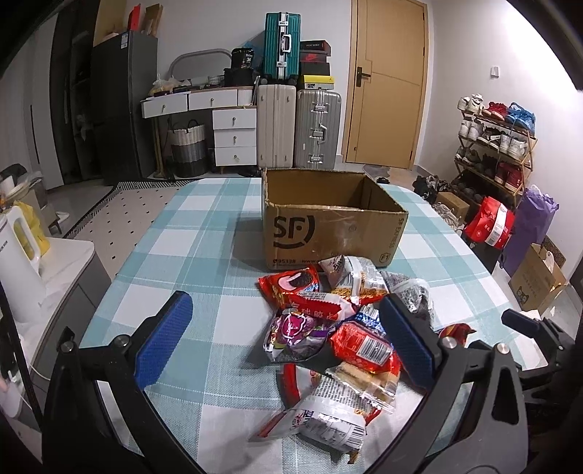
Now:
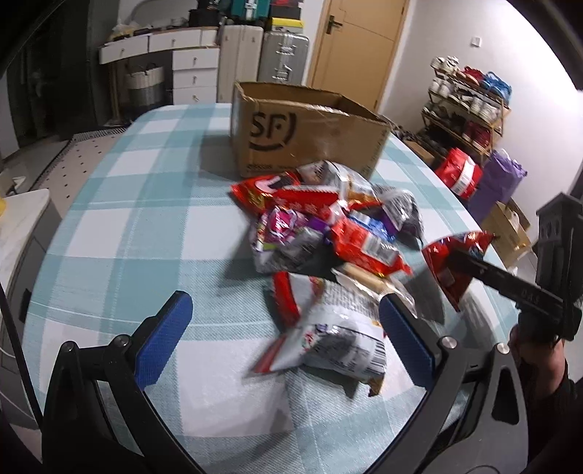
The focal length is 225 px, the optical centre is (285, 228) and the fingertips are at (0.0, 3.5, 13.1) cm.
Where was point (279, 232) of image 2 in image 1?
[289, 335]
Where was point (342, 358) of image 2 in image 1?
[324, 435]
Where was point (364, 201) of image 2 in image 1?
[376, 294]
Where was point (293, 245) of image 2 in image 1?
[300, 346]
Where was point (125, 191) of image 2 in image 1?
[166, 272]
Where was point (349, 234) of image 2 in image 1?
[347, 340]
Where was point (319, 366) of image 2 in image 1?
[310, 437]
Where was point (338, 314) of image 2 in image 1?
[325, 404]
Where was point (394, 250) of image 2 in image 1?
[386, 352]
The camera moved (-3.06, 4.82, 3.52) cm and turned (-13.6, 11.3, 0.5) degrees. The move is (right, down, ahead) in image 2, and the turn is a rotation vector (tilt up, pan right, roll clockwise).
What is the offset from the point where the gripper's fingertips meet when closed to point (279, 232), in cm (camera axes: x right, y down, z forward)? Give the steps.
In image 1: (289, 335)
Lens distortion: too large to triangulate
Depth ≈ 17.0 cm
Right of the camera = (x − centre x) × depth / focal length = (279 − 285) × 17.0 / 225 = -0.5 cm
Down from the camera = (y − centre y) × depth / focal length = (232 − 228) × 17.0 / 225 = 0.3 cm
From the fingertips = (right, down, depth) − fingertips = (-0.5, 0.3, 17.0) − (0.0, 3.5, 13.1) = (-0.5, -3.2, 3.9) cm
Between the fingers? no
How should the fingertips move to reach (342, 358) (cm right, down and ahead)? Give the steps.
In image 1: (324, 435)
Lens distortion: too large to triangulate
Depth ≈ 12.0 cm
Right of the camera ≈ 3.6 cm
Down from the camera ≈ 8.2 cm
From the fingertips = (right, down, depth) − fingertips = (3.6, 8.2, 12.0) − (0.0, 3.5, 13.1) = (3.6, 4.7, -1.1) cm
Between the fingers? no
